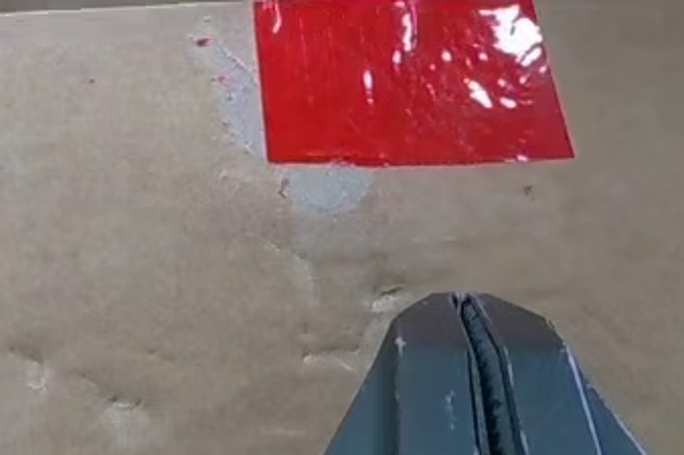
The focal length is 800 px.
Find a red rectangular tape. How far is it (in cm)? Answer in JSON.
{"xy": [379, 75], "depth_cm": 11.1}
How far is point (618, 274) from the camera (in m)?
0.102
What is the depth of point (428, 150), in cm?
10.7
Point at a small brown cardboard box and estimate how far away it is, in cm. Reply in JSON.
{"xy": [96, 330], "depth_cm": 9.2}
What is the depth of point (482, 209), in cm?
10.4
